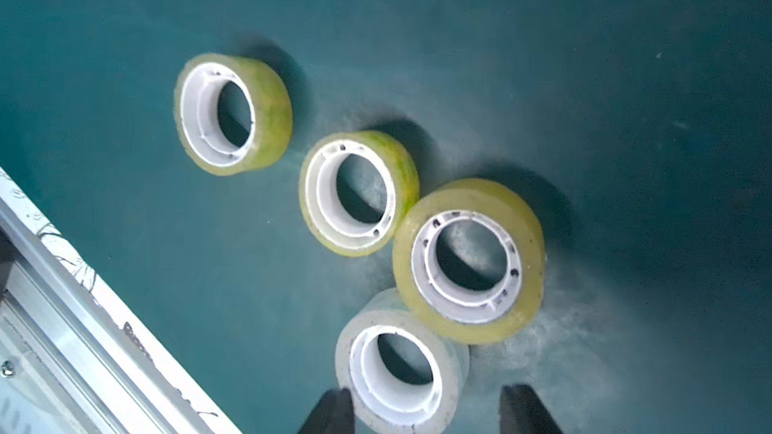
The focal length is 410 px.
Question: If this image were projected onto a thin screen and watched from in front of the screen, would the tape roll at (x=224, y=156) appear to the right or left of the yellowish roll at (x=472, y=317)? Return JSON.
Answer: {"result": "left"}

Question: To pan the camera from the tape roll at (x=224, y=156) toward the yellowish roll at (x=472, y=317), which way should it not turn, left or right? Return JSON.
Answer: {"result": "left"}

